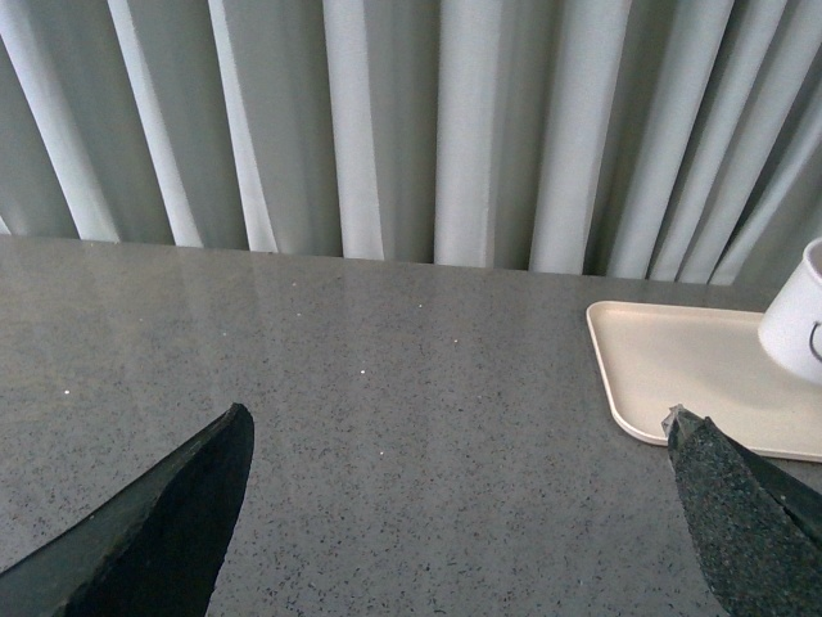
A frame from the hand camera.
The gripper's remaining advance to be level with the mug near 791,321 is 0.26 m.
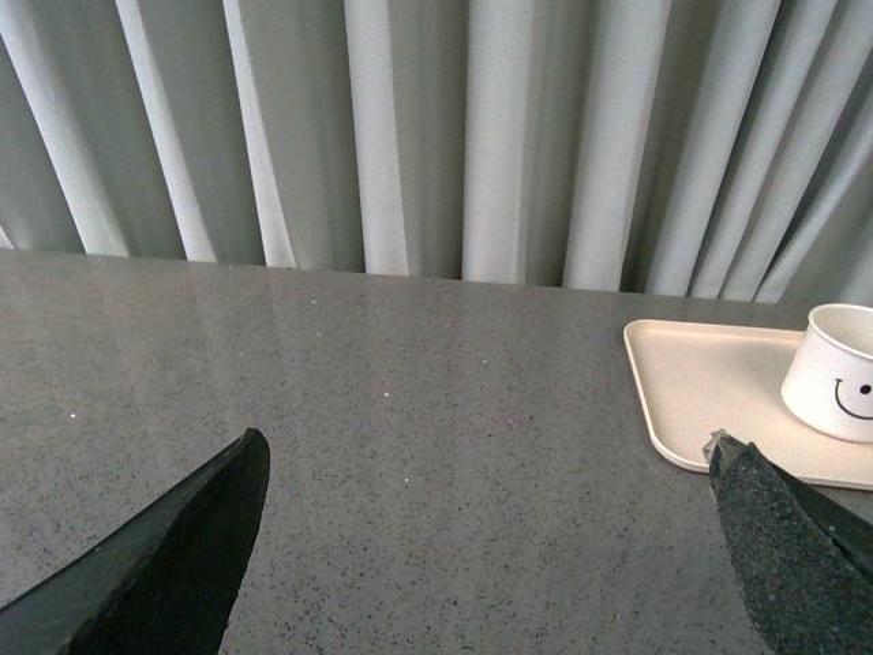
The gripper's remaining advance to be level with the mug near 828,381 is 0.27 m.
